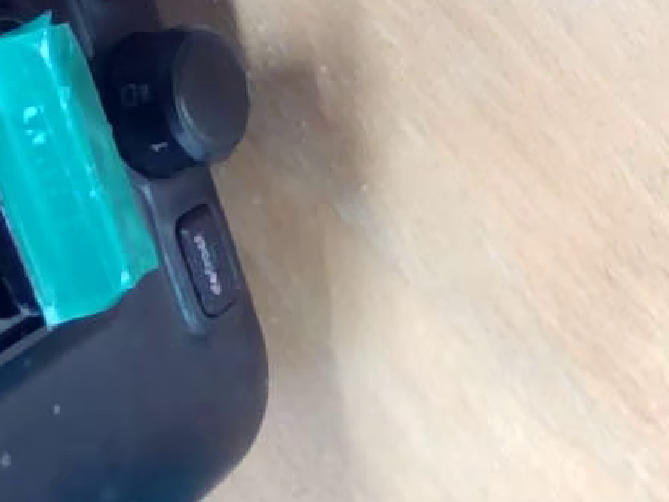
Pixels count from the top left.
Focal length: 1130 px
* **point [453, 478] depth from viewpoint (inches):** 14.5
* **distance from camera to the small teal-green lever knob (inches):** 9.6
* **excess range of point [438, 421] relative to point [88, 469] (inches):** 3.7
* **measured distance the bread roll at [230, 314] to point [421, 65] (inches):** Not found.
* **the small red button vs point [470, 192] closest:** Not in this picture.
